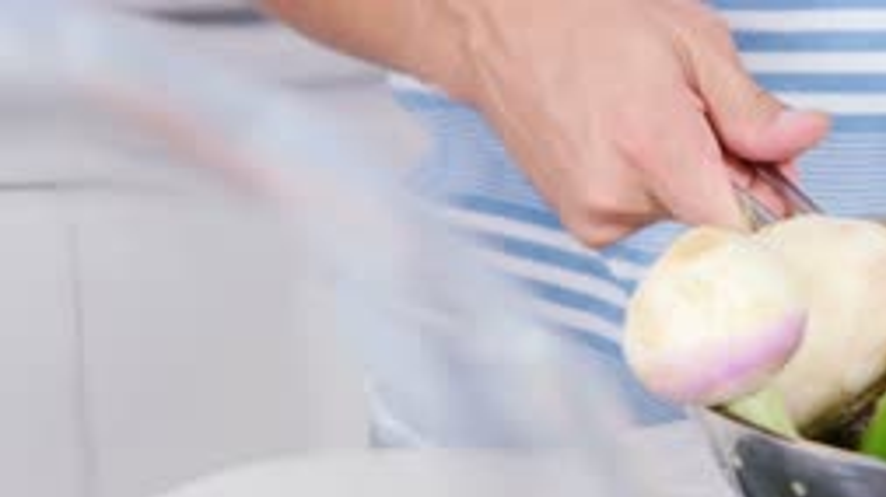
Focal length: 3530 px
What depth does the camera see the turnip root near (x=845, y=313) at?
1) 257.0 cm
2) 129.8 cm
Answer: 2
